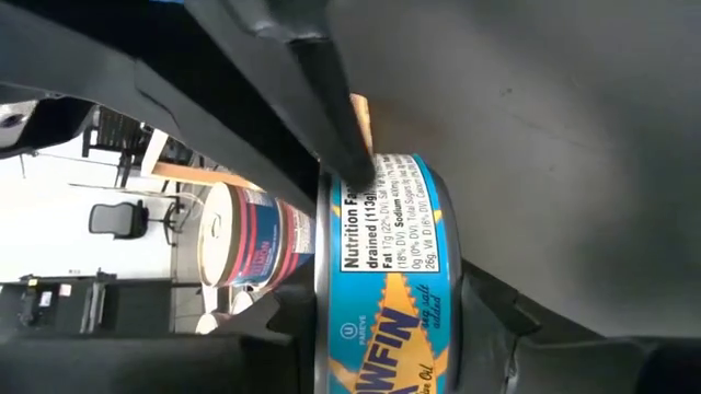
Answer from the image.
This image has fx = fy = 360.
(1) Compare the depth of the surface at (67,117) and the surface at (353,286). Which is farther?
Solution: The surface at (67,117) is the more distant one.
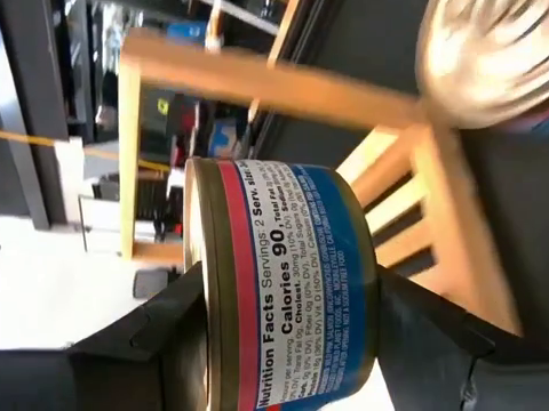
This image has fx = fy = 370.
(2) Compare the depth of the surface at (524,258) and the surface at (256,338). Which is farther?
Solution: The surface at (524,258) is the more distant one.
